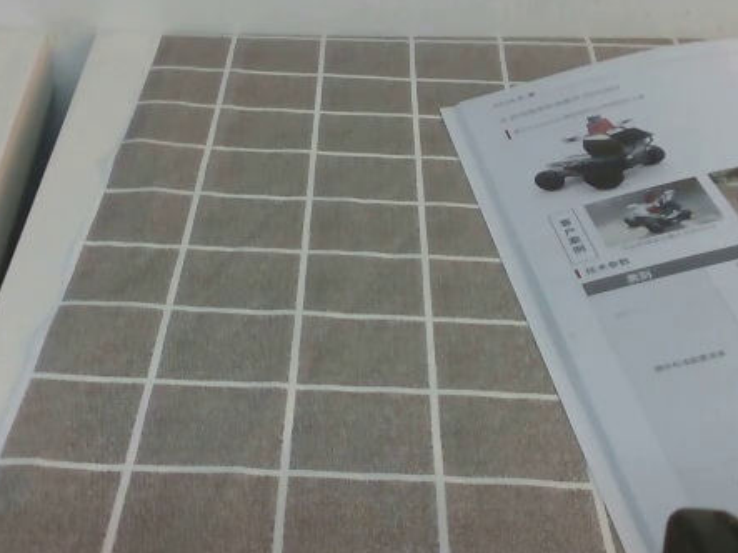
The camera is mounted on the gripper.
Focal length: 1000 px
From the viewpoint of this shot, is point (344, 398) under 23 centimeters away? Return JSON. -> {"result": false}
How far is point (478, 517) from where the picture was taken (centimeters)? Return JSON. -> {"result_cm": 29.8}
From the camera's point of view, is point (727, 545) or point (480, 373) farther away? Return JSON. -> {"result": "point (480, 373)"}
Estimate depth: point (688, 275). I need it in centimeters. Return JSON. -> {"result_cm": 38.5}
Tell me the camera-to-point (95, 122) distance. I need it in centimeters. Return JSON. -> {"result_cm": 48.5}
